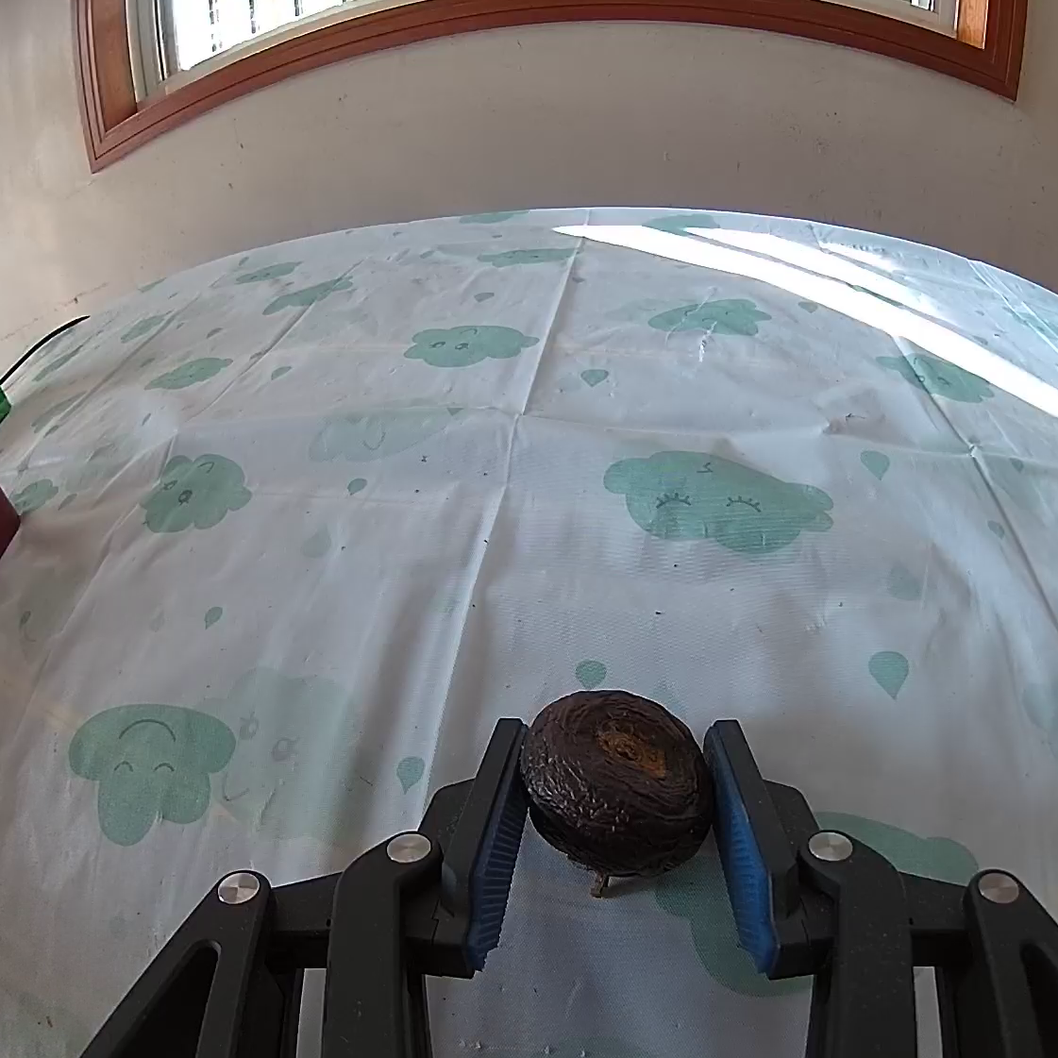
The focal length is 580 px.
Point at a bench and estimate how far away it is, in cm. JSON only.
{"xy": [713, 563], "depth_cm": 16.2}
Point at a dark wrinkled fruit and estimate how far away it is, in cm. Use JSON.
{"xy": [614, 790], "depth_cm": 9.5}
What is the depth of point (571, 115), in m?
0.59
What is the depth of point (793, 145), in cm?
59.6
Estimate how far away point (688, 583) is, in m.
0.16
